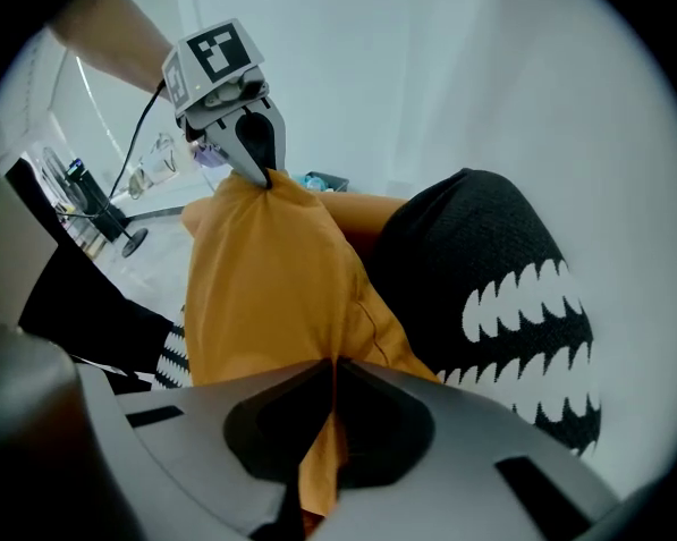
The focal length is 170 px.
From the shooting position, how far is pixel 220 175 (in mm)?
943

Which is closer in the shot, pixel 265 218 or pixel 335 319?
pixel 335 319

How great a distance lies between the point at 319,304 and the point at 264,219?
0.343 feet

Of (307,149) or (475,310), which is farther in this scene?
(307,149)

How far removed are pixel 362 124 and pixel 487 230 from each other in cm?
83.1

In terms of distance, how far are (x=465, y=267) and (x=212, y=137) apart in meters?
0.306

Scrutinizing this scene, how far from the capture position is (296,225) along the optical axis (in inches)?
6.31

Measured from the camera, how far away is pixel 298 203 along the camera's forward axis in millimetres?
179

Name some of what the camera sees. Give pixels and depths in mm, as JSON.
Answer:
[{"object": "orange cushion", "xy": [257, 284], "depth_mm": 141}]

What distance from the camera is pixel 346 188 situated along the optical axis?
87.7cm

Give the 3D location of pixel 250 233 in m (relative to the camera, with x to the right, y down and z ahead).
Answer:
(-0.088, -0.038, 0.157)

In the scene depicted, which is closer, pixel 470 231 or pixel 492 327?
pixel 492 327

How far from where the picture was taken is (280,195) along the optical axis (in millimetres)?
182

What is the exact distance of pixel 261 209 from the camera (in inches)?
6.69

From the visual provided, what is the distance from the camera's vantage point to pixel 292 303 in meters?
0.136

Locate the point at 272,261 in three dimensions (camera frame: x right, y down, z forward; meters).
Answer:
(-0.060, -0.008, 0.149)

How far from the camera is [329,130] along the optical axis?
70.5 centimetres

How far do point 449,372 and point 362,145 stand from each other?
94.9 centimetres
